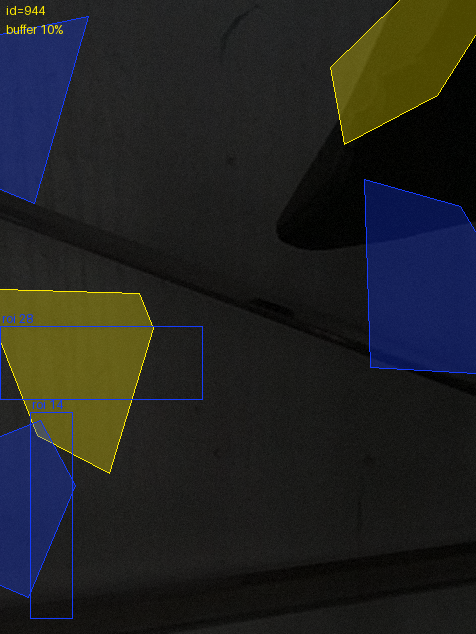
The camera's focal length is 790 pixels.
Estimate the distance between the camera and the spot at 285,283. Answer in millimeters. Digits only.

178

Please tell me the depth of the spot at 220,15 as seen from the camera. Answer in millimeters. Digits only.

175

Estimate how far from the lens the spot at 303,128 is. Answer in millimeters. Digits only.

178

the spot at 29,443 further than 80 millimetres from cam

yes

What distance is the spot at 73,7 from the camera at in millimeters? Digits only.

171

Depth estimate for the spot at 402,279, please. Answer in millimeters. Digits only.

181

